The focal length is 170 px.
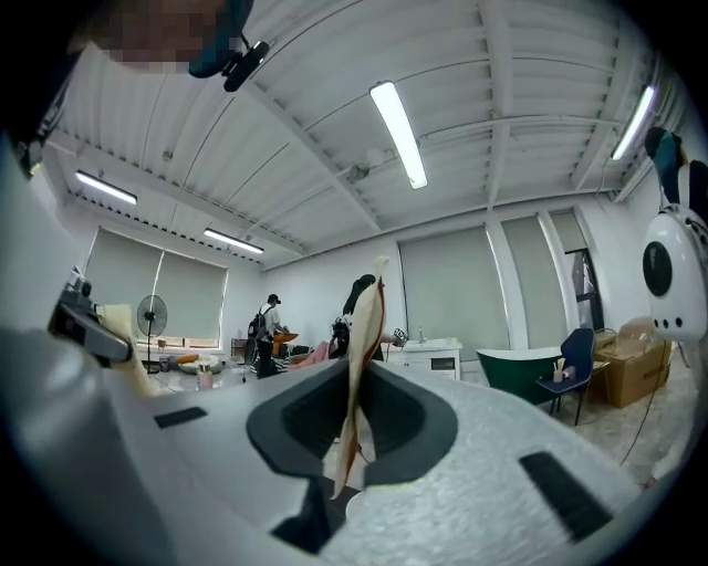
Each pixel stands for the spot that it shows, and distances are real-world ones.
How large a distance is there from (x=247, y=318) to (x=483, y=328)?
5.481 m

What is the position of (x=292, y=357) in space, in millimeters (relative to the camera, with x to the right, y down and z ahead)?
(-1093, 1380, 2639)

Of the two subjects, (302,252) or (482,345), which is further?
(302,252)

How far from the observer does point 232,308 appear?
12.984 ft

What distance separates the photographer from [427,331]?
2476 mm

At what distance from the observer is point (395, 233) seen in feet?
10.066

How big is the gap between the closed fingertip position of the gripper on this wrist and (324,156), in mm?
2058

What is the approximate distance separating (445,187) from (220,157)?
3004 millimetres

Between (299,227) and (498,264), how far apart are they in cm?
348.7

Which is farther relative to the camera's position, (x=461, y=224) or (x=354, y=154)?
(x=461, y=224)

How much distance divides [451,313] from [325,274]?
8.435ft

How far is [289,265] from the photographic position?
169.96 inches

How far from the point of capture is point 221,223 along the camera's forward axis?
2.678 meters

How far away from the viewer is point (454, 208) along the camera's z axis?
234.0cm

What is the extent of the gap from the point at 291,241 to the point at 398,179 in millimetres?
2608

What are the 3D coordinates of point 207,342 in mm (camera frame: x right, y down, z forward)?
(-3798, 1640, 3291)

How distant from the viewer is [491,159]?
4.789ft

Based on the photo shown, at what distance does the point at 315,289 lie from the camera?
364.8 centimetres

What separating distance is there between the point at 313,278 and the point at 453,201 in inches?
124.87

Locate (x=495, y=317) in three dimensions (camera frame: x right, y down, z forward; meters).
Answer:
(2.076, 0.590, 2.028)

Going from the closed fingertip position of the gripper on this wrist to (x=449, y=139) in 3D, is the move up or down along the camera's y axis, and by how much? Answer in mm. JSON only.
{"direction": "up", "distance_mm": 1590}

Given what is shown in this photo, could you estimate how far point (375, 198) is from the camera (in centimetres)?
240.4

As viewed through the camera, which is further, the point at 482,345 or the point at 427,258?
the point at 427,258

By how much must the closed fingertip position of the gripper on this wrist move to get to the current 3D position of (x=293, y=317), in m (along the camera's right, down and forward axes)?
(-1.467, 0.890, 3.678)

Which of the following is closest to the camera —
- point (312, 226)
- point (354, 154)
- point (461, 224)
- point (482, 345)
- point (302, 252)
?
point (354, 154)

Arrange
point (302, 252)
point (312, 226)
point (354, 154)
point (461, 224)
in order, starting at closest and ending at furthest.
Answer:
1. point (354, 154)
2. point (461, 224)
3. point (312, 226)
4. point (302, 252)

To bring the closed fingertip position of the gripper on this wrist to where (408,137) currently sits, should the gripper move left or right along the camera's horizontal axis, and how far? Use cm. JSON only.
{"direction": "right", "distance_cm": 46.7}
